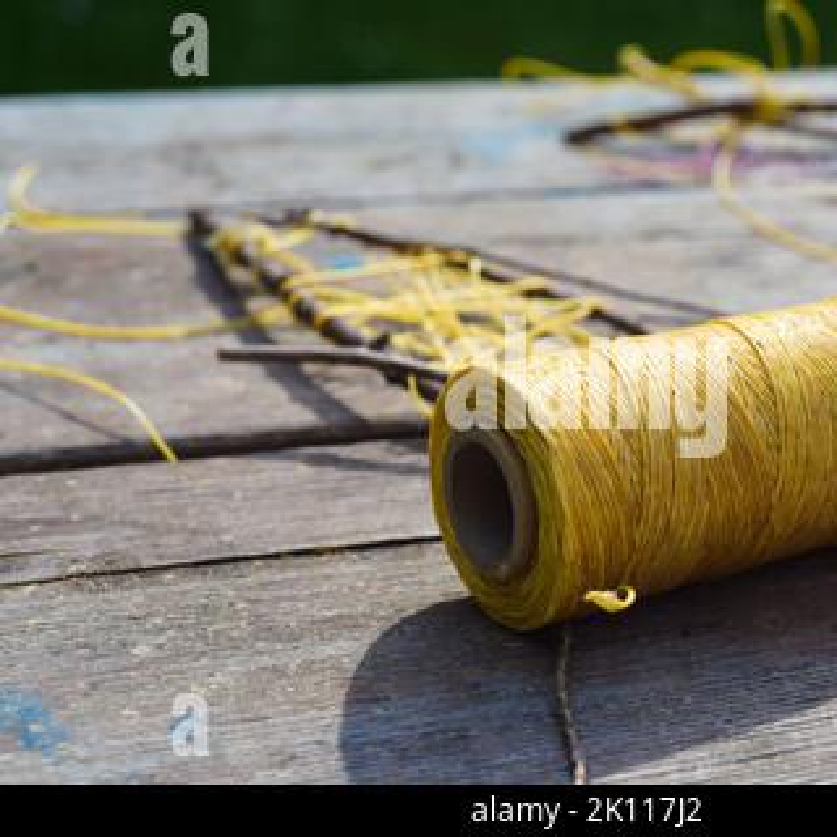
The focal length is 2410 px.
the spool of yellow thread depth estimate (centimeters)	42
distance between the plastic spool core at 490,503 and the spool of yellow thread at 665,498 (centimeters)	4
the plastic spool core camera depth (centimeters)	44
